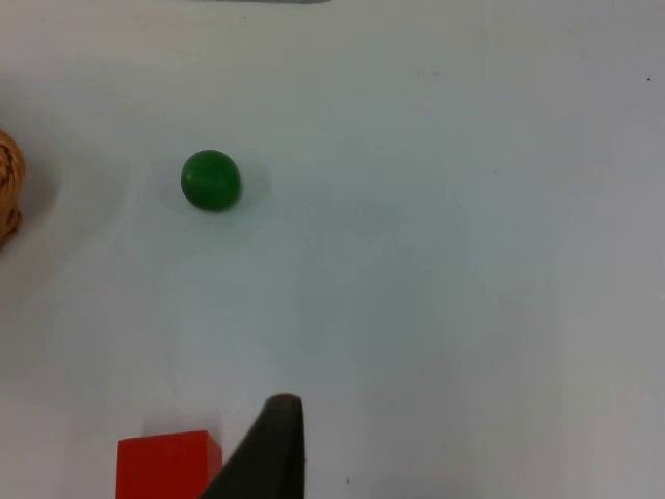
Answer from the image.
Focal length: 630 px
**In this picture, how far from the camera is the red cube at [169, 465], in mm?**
About 345 millimeters from the camera.

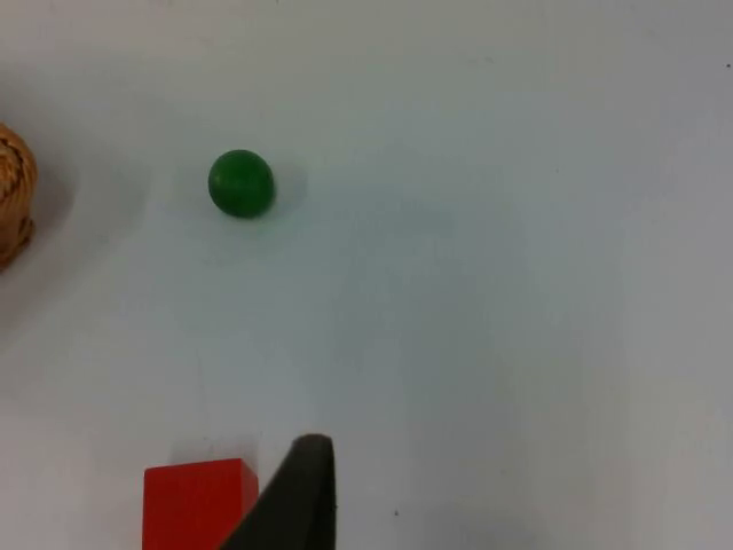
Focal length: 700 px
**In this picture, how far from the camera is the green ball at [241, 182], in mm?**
About 453 millimeters from the camera.

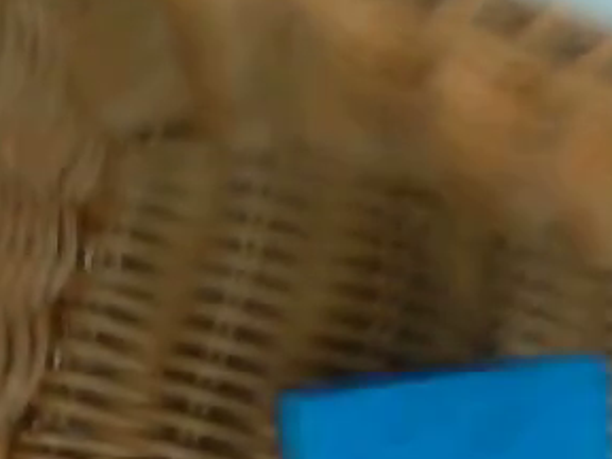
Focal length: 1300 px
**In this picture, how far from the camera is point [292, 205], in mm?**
About 254 millimeters from the camera.

